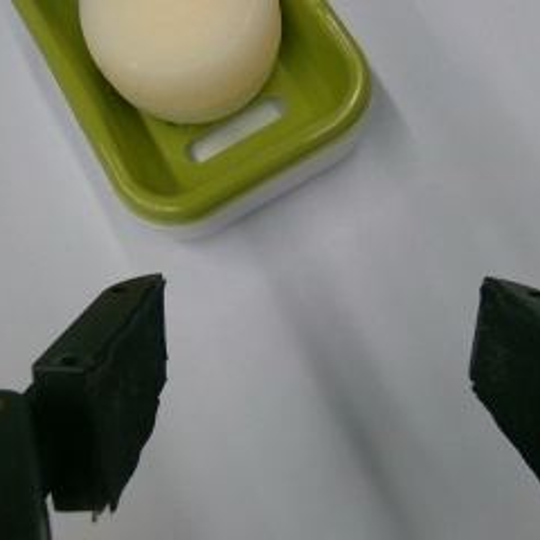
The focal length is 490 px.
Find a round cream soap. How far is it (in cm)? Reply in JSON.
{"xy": [181, 50], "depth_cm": 15.1}
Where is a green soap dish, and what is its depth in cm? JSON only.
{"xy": [313, 95], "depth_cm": 18.3}
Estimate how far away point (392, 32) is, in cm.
20.0
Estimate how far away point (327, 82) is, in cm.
17.5
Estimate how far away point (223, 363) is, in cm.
18.1
